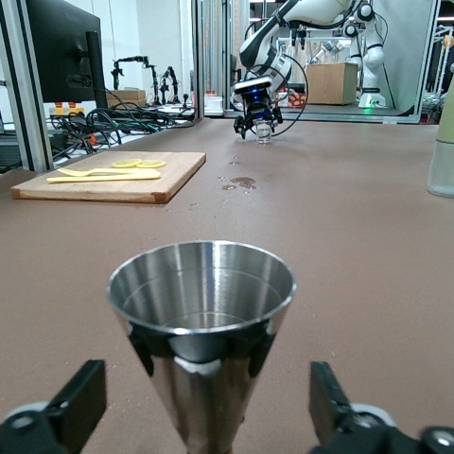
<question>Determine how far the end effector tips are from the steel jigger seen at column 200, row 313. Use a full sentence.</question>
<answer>The separation between the fingertips and the steel jigger seen at column 200, row 313 measures 6.3 centimeters.</answer>
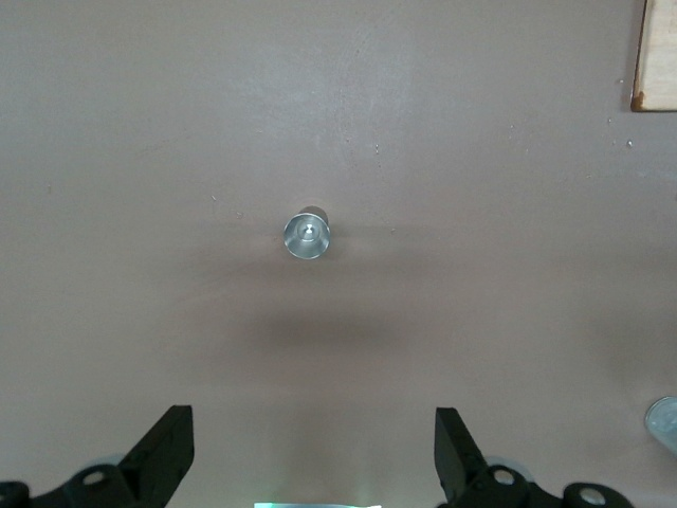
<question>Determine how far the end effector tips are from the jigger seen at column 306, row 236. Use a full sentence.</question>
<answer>The separation between the fingertips and the jigger seen at column 306, row 236 measures 27.6 centimeters.</answer>
